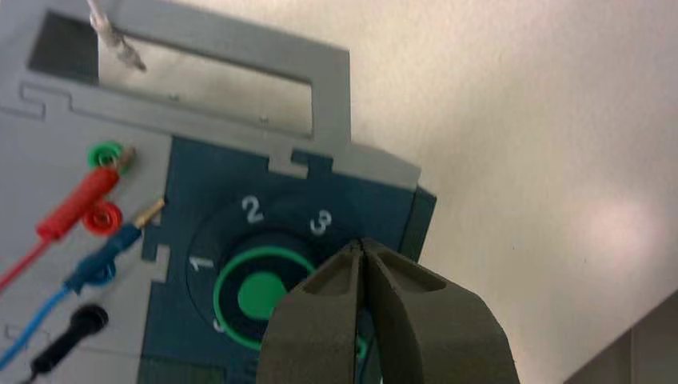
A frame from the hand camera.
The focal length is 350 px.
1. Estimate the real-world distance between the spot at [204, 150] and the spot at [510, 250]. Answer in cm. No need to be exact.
The straight-line distance between the spot at [204, 150] and the spot at [510, 250] is 23 cm.
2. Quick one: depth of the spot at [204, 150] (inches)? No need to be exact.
The spot at [204, 150] is at a depth of 5 in.
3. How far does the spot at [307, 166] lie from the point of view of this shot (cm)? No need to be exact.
In this image, the depth of the spot at [307, 166] is roughly 14 cm.
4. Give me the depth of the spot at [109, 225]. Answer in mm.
From the lens, the spot at [109, 225] is about 136 mm away.
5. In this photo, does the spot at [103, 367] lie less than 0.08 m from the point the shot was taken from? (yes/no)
No.
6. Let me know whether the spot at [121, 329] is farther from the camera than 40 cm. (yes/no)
No.
